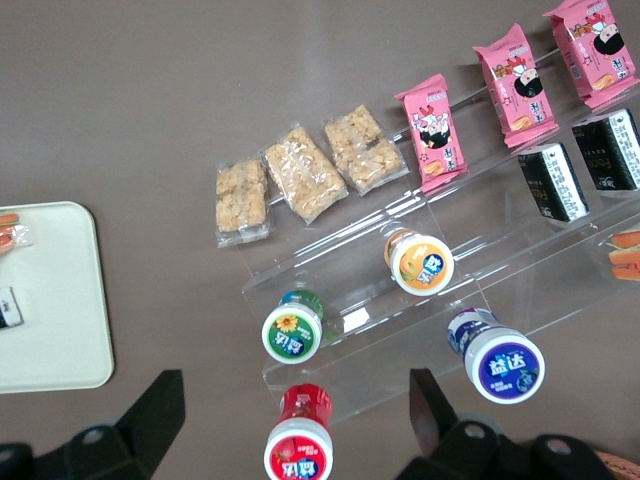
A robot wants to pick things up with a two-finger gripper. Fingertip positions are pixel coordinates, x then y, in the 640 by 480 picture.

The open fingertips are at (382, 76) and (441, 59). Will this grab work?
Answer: No

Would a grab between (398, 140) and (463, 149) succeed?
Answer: Yes

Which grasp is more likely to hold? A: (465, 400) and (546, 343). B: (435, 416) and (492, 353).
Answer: A

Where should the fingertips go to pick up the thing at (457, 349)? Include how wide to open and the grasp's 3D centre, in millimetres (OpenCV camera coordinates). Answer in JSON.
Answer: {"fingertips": [[458, 384], [527, 323]], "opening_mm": 76, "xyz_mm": [139, 94, 316]}

